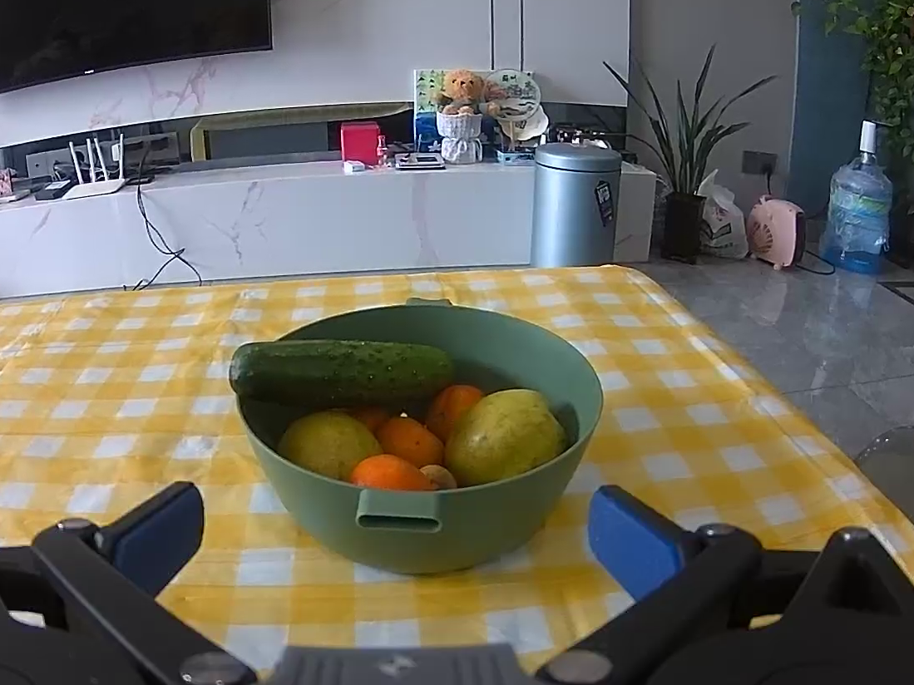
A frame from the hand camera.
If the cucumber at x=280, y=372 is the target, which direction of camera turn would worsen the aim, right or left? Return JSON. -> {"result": "right"}
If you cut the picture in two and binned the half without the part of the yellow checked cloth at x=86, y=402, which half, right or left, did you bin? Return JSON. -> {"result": "right"}
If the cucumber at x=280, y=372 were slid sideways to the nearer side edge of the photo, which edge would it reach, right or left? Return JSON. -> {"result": "left"}
